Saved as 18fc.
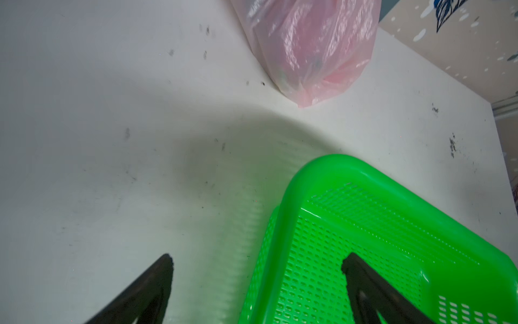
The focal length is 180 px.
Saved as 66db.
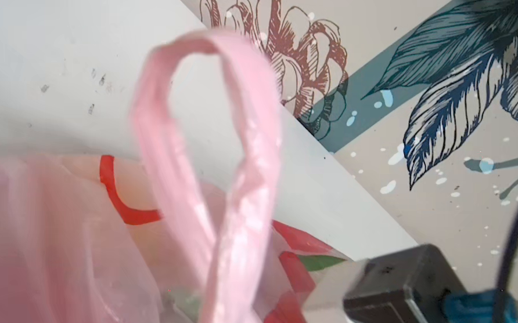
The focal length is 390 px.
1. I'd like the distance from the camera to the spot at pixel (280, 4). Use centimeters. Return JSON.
{"value_cm": 53.9}
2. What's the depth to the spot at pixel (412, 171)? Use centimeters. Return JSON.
{"value_cm": 69.7}
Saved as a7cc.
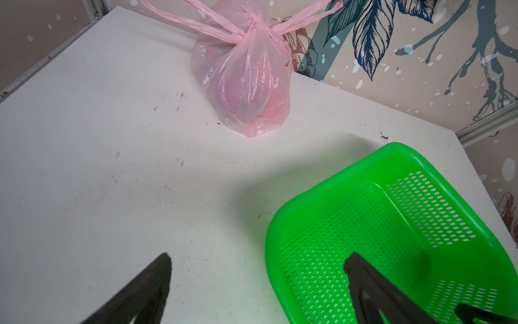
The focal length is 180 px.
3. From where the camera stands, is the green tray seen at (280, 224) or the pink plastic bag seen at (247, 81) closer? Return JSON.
{"value": "green tray"}
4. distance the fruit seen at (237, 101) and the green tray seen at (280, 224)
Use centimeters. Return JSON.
{"value_cm": 21.0}
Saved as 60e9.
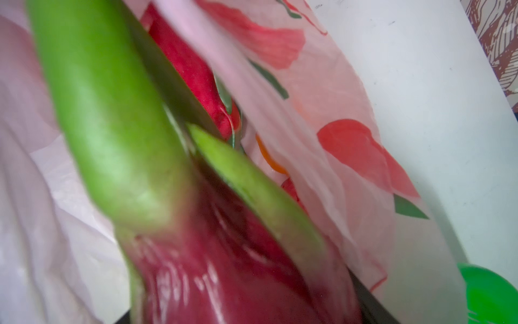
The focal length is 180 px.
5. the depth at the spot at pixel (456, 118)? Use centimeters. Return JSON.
{"value_cm": 27.5}
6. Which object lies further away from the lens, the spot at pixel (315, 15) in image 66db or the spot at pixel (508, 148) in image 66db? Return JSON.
{"value": "spot at pixel (508, 148) in image 66db"}
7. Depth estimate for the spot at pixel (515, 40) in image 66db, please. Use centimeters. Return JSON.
{"value_cm": 56.9}
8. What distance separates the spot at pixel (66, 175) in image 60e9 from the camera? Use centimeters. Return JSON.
{"value_cm": 17.0}
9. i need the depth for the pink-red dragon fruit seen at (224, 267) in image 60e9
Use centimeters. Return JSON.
{"value_cm": 5.4}
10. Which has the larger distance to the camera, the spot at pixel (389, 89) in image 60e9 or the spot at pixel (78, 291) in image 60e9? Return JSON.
{"value": "spot at pixel (389, 89) in image 60e9"}
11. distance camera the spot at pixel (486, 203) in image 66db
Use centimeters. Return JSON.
{"value_cm": 73.1}
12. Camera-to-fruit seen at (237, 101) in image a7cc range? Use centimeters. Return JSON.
{"value_cm": 32.3}
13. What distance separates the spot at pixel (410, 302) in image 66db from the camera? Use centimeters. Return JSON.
{"value_cm": 13.4}
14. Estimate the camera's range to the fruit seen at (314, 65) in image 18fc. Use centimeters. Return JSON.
{"value_cm": 21.4}
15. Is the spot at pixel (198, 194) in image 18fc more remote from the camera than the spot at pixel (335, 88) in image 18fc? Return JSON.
{"value": false}
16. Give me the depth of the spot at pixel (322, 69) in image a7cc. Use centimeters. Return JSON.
{"value_cm": 55.2}
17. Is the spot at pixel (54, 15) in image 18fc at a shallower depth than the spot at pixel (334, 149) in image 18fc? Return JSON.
{"value": true}
